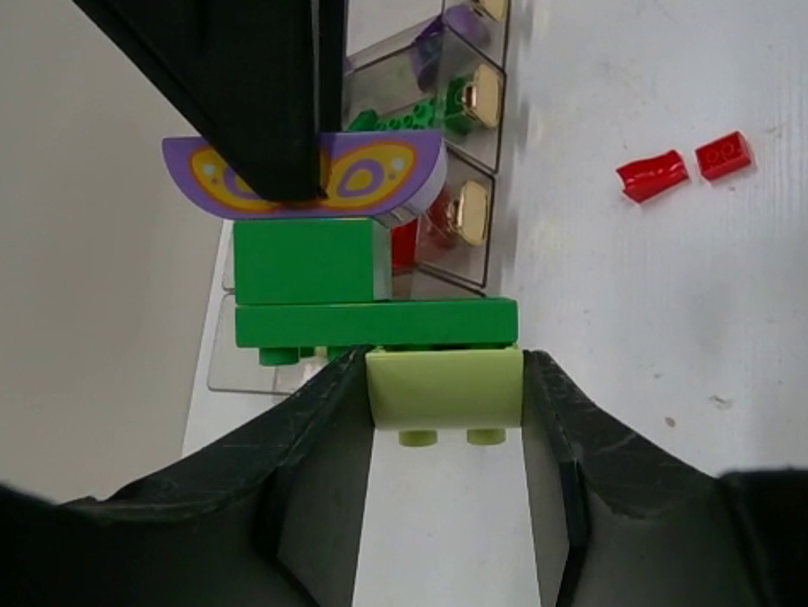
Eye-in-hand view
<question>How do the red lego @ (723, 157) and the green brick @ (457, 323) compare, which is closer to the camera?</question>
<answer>Of the green brick @ (457, 323) and the red lego @ (723, 157), the one nearer the lens is the green brick.</answer>
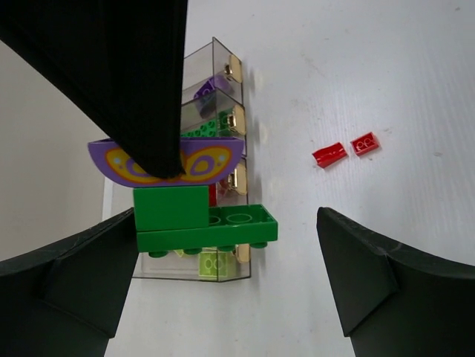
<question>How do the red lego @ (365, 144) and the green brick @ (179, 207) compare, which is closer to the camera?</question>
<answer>Of the green brick @ (179, 207) and the red lego @ (365, 144), the one nearer the lens is the green brick.</answer>
